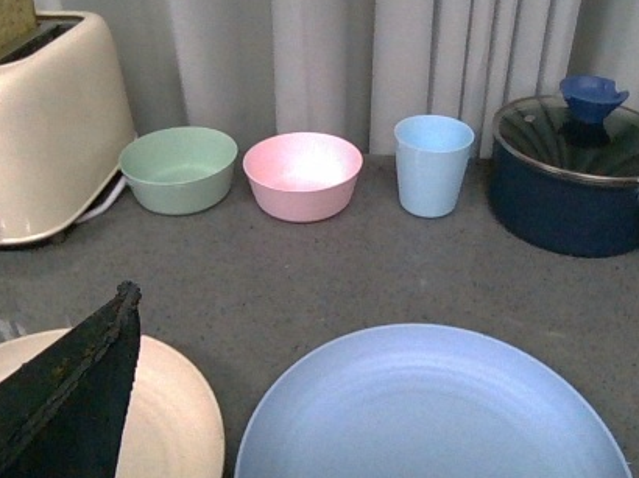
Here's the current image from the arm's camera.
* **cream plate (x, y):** (x=176, y=432)
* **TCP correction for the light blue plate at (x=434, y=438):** 0.049 m to the right, 0.264 m down
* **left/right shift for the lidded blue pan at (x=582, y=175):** 0.187 m to the right
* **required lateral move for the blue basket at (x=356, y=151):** no blue basket visible
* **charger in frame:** no
